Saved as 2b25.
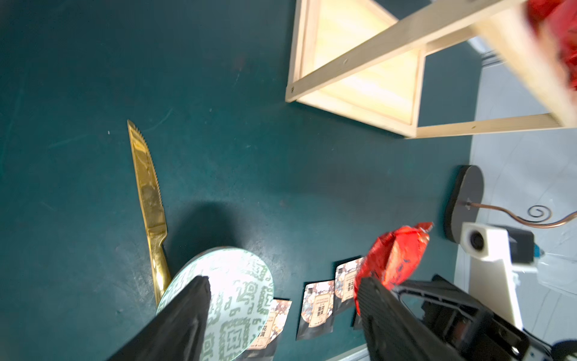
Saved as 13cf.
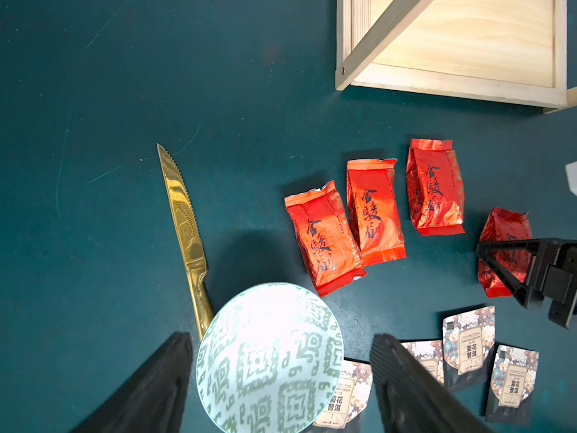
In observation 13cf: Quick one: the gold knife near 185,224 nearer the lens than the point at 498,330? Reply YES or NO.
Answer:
YES.
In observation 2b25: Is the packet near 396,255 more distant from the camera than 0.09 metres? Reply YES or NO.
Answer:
YES.
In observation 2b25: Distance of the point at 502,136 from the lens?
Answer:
Approximately 0.577 metres.
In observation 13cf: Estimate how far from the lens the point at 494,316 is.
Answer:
Approximately 0.322 metres.
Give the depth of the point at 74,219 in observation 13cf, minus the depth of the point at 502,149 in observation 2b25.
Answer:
-0.367 metres.
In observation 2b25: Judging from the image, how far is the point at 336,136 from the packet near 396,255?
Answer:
Approximately 0.209 metres.
